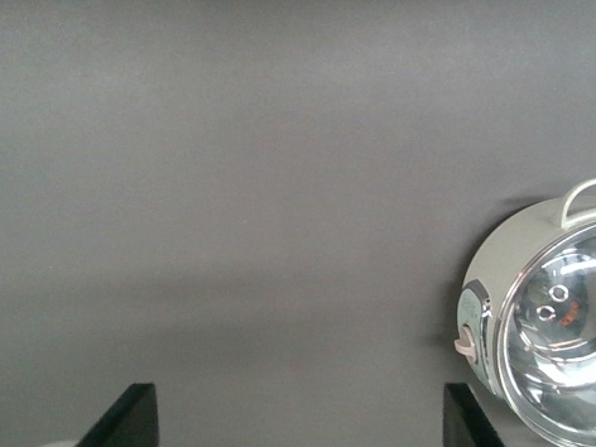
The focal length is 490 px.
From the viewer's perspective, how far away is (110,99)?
56.1 cm

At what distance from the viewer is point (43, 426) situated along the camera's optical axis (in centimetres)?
64.4

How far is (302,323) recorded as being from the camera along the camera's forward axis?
59.9 cm

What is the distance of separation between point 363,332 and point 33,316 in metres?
0.408

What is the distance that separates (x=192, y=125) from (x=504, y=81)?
13.92 inches

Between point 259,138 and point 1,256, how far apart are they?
0.345 metres

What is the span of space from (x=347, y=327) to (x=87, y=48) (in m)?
0.438

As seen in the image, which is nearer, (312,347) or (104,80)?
(104,80)

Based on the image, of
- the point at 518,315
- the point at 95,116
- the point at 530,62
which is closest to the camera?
the point at 518,315

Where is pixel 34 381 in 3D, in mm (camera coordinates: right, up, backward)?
(-335, -202, -633)

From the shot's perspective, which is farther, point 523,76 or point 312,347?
point 312,347

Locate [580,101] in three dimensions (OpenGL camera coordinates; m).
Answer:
(0.318, 0.137, -0.532)

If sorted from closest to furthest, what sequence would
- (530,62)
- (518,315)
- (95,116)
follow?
(518,315) → (530,62) → (95,116)

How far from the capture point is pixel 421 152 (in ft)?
1.813

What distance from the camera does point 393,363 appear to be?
0.603 m

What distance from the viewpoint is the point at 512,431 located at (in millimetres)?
612

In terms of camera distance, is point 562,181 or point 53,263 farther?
point 53,263

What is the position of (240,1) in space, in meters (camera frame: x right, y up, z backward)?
(-0.062, 0.241, -0.534)

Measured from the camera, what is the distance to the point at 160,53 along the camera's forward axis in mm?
549

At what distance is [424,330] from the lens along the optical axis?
1.944ft

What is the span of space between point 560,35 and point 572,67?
1.47 inches

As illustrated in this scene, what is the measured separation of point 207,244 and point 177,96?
17.2 cm

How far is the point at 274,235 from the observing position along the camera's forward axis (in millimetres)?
580
